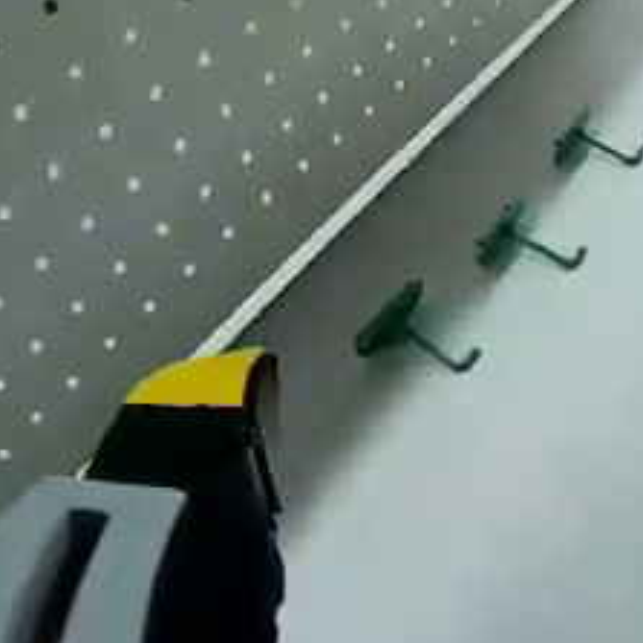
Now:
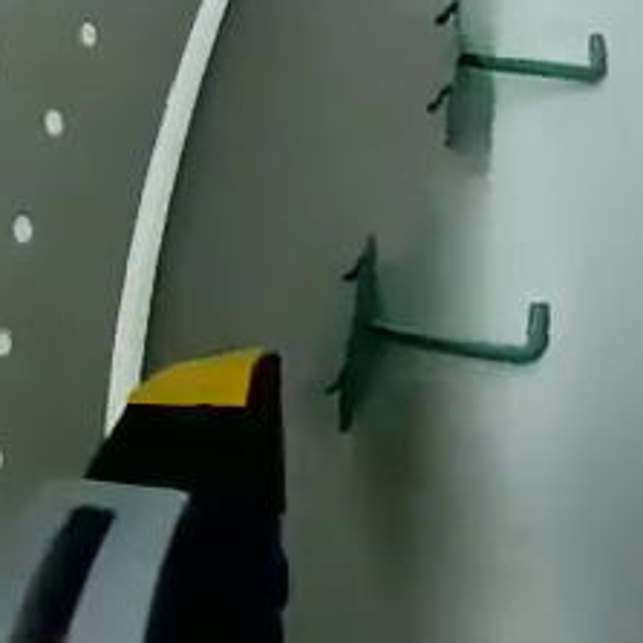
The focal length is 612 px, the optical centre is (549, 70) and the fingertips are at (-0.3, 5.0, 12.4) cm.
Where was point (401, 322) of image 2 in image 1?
[414, 326]
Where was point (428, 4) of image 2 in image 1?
[504, 198]
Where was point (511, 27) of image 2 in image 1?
[543, 229]
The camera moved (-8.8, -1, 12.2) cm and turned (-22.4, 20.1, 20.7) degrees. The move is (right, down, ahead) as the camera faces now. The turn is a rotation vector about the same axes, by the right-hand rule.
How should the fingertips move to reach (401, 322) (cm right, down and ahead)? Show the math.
In image 1: (414, 326)
Lens distortion: too large to triangulate
Depth ≈ 13.1 cm
Right of the camera ≈ -3.4 cm
Down from the camera ≈ 5.9 cm
Offset = (right, down, depth) - fingertips = (-3.4, 5.9, 13.1) - (-0.3, 5.0, 12.4) = (-3.1, 0.9, 0.7) cm
Would the fingertips close on that exact spot? maybe
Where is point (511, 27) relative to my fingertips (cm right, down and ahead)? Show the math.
In image 1: (543, 229)
Lens distortion: small
Without the rotation = (543, 229) rotated by (22.4, -20.1, -20.7) degrees = (339, 23)
Disparity in x = 339 - 511 = -172 px
Pixels from centre = 339 - 549 = -210 px
Depth = (focal length * move right - pixels from centre * move ahead) / disparity = (612 * (-8.8) - (-210) * 12.2) / (-172) = (-5385.6 - (-2562)) / (-172) = -2823.6 / (-172) = 16.4 cm
Right of the camera = (x - centre x) * depth / focal length = (511 - 549) * 16.4 / 612 = -1.0 cm
Down from the camera = (y - centre y) * depth / focal length = (27 - 70) * 16.4 / 612 = -1.2 cm
Offset = (right, down, depth) - fingertips = (-1.0, -1.2, 16.4) - (-0.3, 5.0, 12.4) = (-0.7, -6.2, 4.0) cm
Would the fingertips close on that exact spot? no
